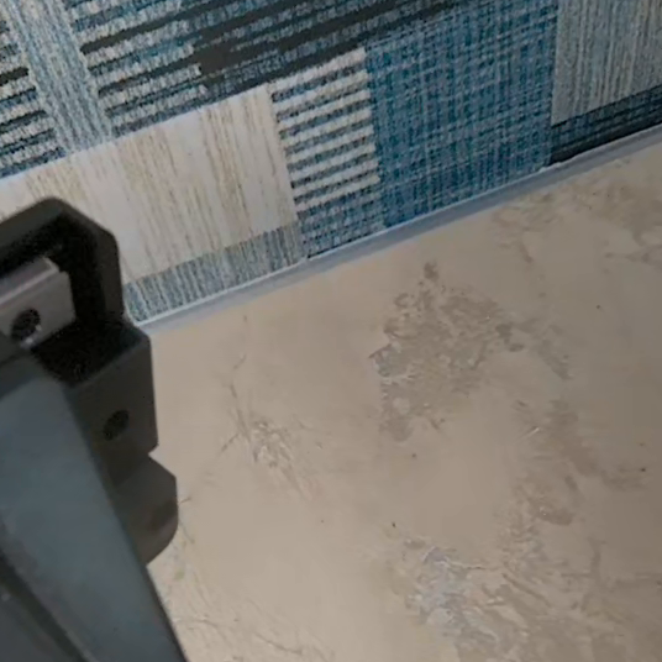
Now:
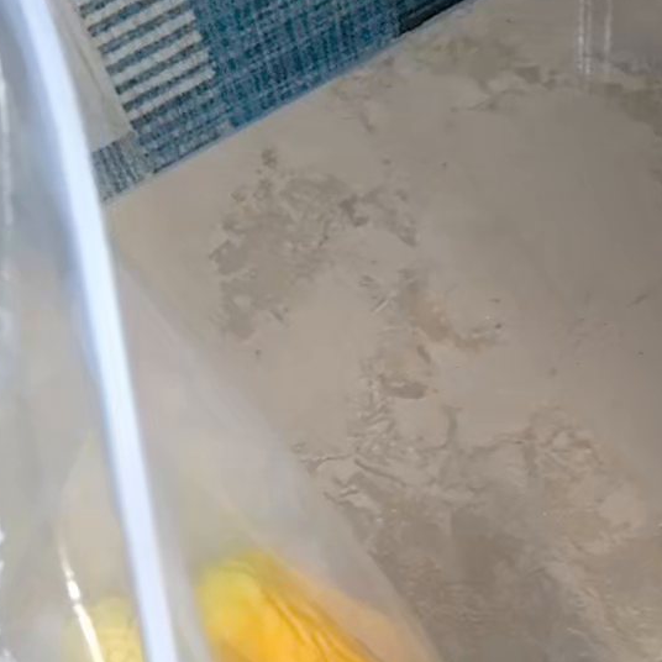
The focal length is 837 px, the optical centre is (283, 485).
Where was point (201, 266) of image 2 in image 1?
[363, 364]
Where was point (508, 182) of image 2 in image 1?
[658, 333]
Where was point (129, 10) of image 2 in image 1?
[318, 120]
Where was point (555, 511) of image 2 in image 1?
out of view
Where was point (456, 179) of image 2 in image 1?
[608, 323]
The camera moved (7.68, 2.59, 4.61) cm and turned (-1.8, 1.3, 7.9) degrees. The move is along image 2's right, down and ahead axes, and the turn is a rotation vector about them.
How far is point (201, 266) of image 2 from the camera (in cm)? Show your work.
Match in image 1: (363, 364)
Lens distortion: small, but non-square pixels can throw off triangulation
Depth by eye ≈ 49.7 cm
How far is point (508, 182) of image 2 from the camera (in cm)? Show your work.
Match in image 1: (658, 333)
Lens distortion: small, but non-square pixels can throw off triangulation
Depth by eye ≈ 46.3 cm
